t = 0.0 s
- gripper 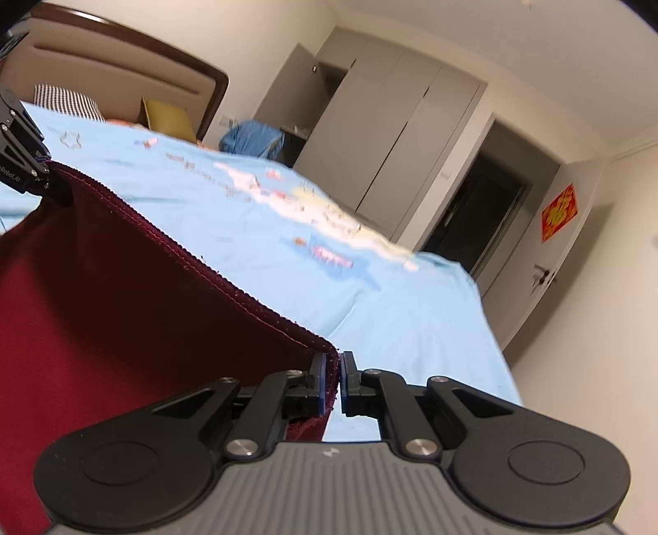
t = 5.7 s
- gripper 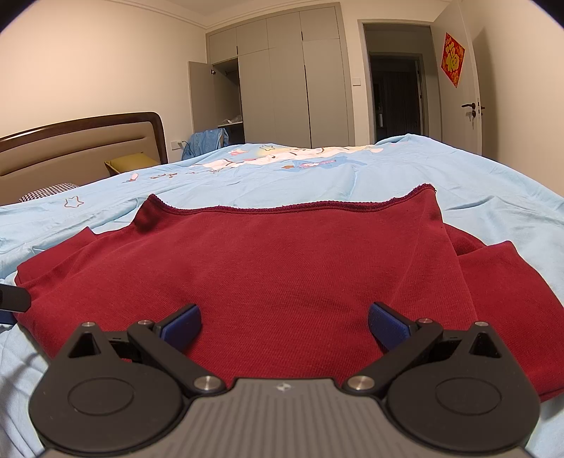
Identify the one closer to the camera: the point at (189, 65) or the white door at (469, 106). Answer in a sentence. It's the white door at (469, 106).
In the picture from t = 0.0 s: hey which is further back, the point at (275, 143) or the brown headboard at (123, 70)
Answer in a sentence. I think the point at (275, 143).
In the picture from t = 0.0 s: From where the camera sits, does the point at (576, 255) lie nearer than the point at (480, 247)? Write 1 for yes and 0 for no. 1
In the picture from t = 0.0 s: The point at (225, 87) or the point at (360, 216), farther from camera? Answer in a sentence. I think the point at (360, 216).
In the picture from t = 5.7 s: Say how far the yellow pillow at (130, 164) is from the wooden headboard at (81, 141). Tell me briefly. Around 47cm.
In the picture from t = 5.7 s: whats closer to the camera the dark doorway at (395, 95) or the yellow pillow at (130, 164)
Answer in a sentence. The yellow pillow is the nearer one.
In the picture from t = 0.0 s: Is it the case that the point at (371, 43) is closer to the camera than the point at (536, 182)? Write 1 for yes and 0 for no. 1
